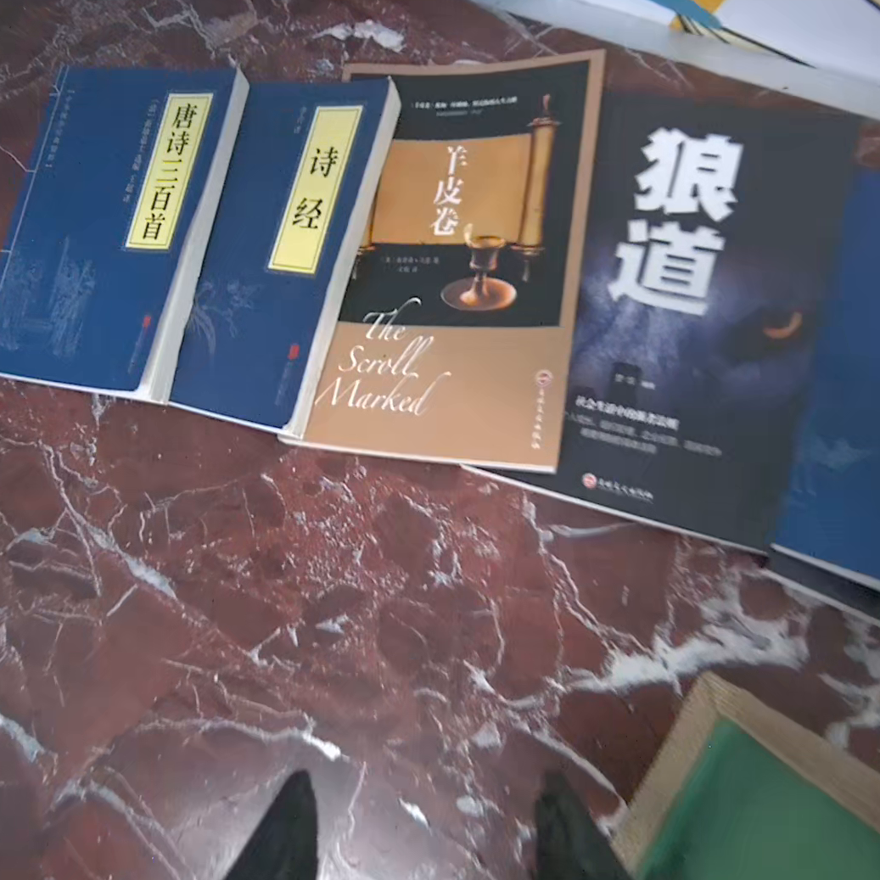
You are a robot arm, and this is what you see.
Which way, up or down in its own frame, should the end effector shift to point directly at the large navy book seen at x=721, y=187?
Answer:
Up.
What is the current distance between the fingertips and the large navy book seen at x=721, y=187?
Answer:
31.2 cm.
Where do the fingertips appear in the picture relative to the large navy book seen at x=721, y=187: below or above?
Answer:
Below.
